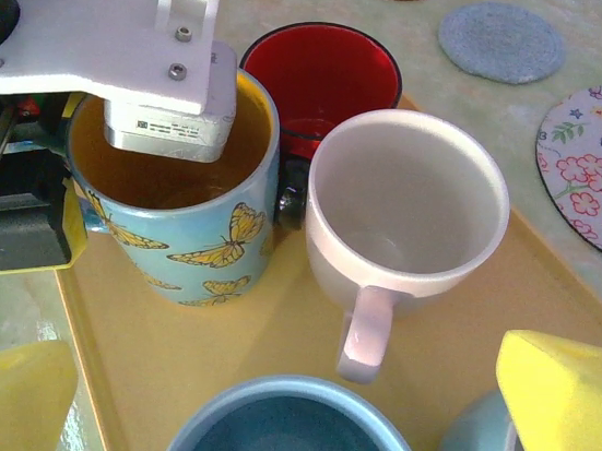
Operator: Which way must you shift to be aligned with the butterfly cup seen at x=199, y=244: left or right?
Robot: left
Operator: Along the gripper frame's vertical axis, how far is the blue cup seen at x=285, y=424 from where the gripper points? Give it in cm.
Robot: 8.1 down
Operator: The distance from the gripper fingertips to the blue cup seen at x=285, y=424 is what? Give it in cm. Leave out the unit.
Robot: 9.1
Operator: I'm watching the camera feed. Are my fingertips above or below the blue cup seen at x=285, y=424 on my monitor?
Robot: above
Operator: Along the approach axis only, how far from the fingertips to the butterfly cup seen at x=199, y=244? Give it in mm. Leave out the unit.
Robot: 77
